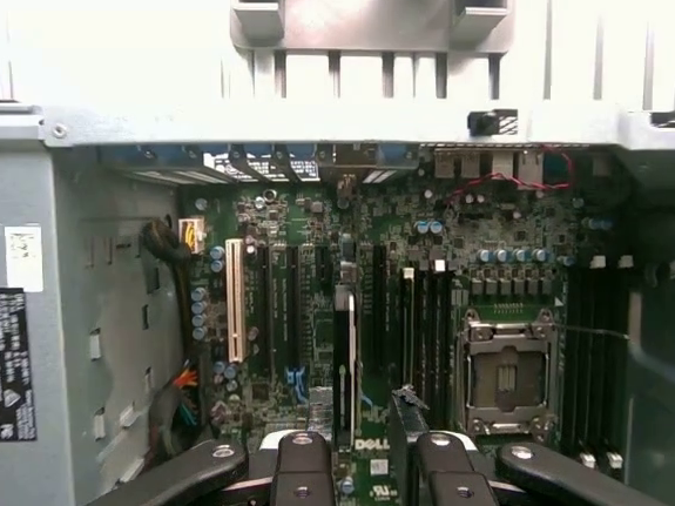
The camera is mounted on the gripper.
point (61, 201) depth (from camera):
18.9 cm.
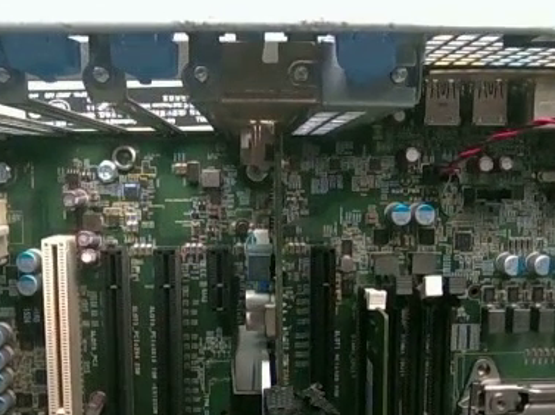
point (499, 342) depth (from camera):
23.8 cm.
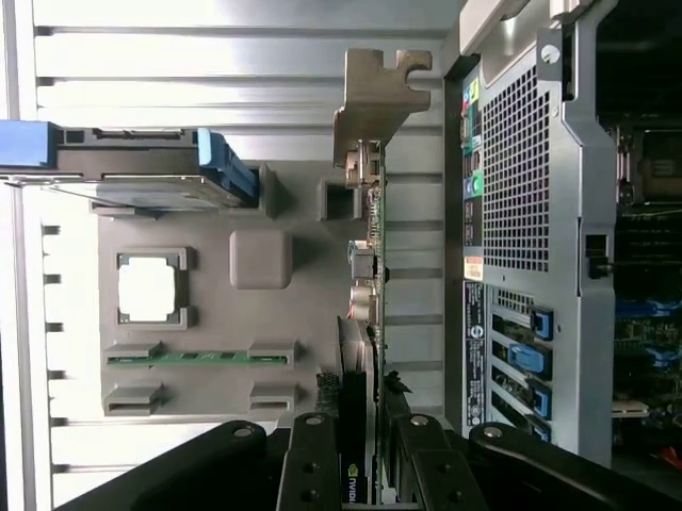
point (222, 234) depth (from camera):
33.9 cm.
